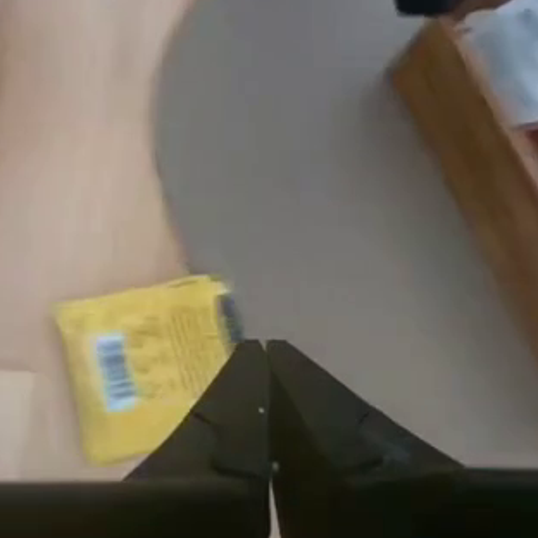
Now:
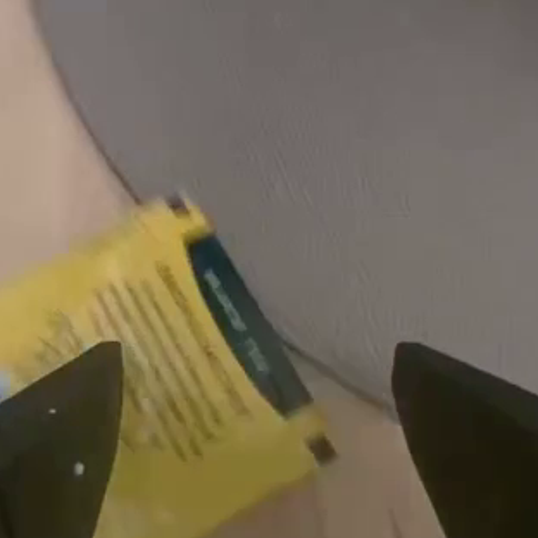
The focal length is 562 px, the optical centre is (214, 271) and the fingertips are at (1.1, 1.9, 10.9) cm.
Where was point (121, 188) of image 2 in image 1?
[185, 262]
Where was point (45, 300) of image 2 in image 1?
[146, 307]
